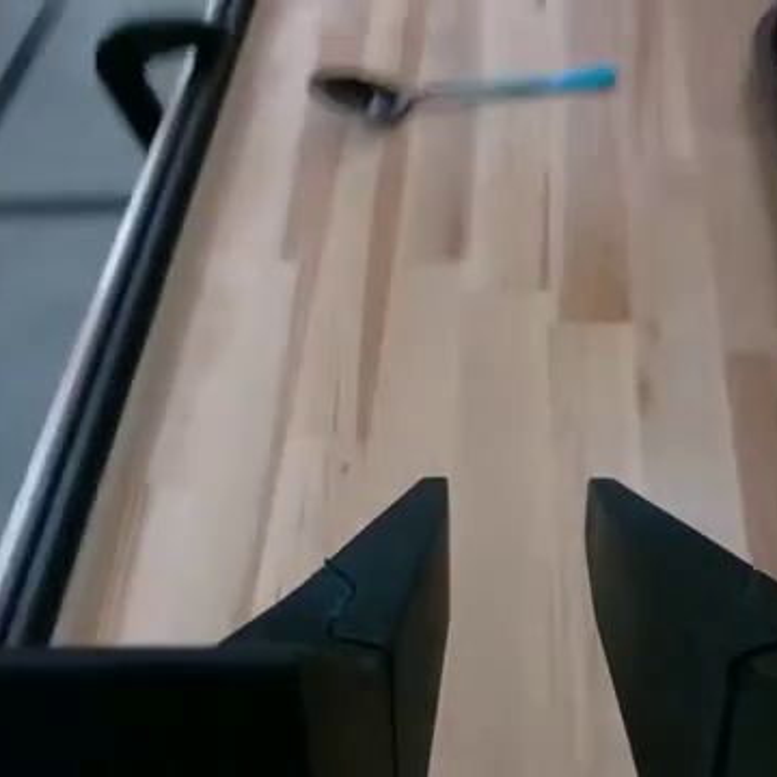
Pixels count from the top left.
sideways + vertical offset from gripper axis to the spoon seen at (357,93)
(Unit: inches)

Left 3.3 inches, up 3.4 inches.

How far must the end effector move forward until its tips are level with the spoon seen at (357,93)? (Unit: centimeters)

Approx. 40.9 centimeters.

